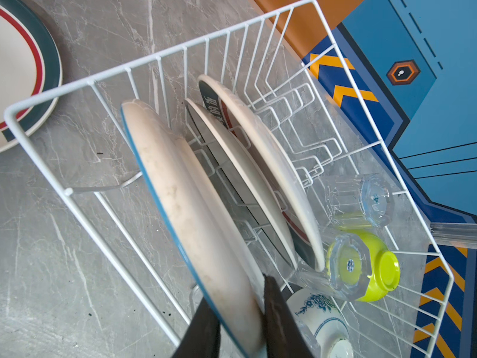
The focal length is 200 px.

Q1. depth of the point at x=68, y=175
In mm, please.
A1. approximately 219 mm

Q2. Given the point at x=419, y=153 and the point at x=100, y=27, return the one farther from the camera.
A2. the point at x=419, y=153

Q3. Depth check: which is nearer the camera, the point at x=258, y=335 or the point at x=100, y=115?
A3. the point at x=258, y=335

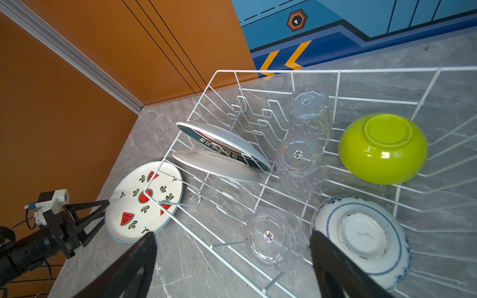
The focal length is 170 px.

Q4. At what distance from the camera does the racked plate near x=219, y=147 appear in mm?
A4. approximately 265 mm

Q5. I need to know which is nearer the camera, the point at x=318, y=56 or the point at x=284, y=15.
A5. the point at x=284, y=15

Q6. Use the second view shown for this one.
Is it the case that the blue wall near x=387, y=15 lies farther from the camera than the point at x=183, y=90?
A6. no

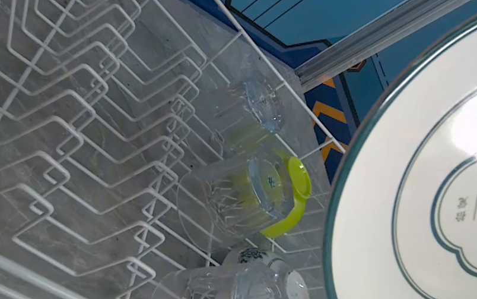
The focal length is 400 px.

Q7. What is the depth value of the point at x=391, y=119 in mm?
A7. approximately 162 mm

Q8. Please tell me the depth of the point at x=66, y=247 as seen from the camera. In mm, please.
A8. approximately 309 mm

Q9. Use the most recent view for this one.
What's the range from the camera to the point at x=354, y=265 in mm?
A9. approximately 178 mm

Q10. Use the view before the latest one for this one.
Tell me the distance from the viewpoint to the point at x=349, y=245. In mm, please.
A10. approximately 203 mm

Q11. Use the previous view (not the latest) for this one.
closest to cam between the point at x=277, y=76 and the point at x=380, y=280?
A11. the point at x=380, y=280

